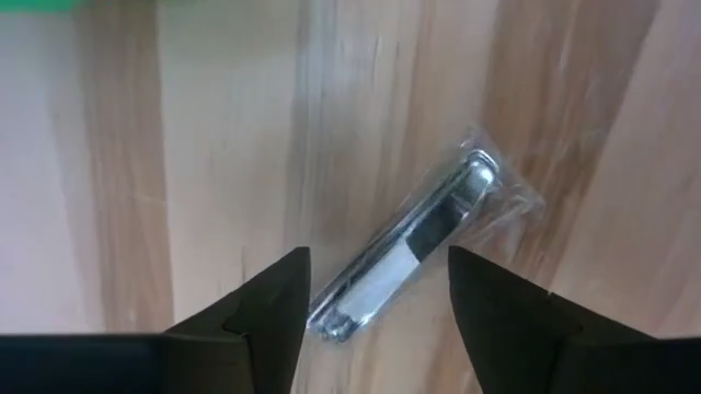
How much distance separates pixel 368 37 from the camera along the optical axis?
96 millimetres

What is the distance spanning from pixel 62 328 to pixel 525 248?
0.629 ft

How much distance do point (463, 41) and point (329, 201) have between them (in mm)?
59

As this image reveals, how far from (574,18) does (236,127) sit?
0.316ft

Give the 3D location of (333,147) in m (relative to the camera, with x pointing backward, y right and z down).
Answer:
(-0.107, -0.006, -0.016)

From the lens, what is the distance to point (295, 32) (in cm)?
9.8

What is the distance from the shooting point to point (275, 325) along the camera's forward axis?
0.068 meters

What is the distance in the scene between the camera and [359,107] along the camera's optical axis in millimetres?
102

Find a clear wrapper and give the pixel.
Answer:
[439,208]

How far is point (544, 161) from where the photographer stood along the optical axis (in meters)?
0.098

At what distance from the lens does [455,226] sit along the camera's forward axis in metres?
0.107

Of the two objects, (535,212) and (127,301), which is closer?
(535,212)

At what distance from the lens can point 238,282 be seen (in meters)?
0.130

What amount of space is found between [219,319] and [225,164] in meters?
0.066

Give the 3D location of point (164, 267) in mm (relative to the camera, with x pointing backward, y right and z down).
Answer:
(-134, -71, 26)

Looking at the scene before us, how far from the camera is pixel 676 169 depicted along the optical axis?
0.092 m

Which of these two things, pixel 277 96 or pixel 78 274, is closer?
pixel 277 96

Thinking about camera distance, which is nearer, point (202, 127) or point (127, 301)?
point (202, 127)
